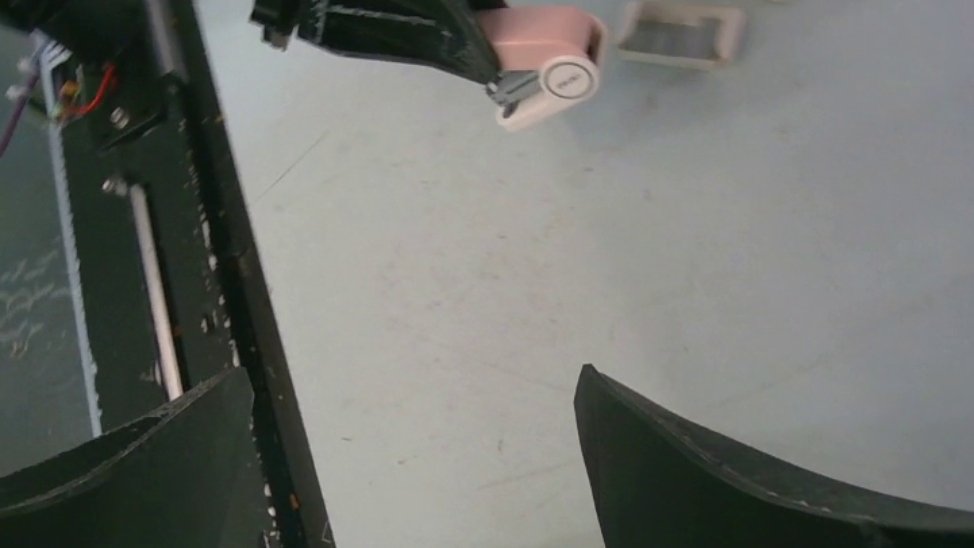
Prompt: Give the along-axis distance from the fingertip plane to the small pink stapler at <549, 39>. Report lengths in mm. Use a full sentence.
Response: The forward distance from the fingertips along the gripper's pointing direction to the small pink stapler at <549, 39> is 160mm.

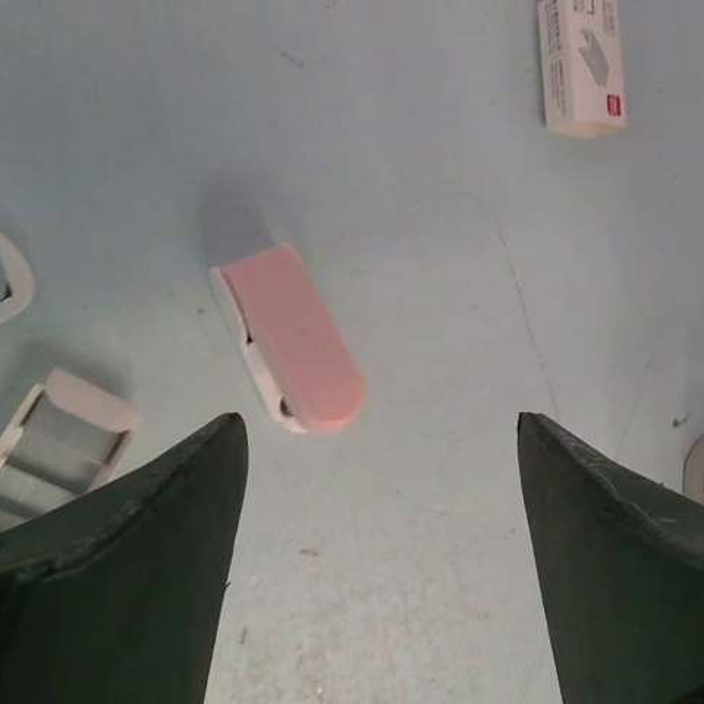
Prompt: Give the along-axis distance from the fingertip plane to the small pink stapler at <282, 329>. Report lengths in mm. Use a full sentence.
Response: The forward distance from the fingertips along the gripper's pointing direction to the small pink stapler at <282, 329> is 47mm.

